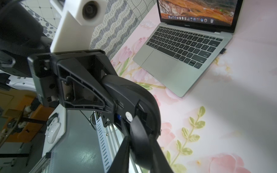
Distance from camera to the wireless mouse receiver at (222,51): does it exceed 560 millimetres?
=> no
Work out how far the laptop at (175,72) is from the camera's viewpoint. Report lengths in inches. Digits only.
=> 13.1
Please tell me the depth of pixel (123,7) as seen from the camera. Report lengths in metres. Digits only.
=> 0.588
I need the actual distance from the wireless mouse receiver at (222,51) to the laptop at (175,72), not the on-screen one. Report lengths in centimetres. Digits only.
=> 13.0
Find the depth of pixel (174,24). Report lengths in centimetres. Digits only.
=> 42.1
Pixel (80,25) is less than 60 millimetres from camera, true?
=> no
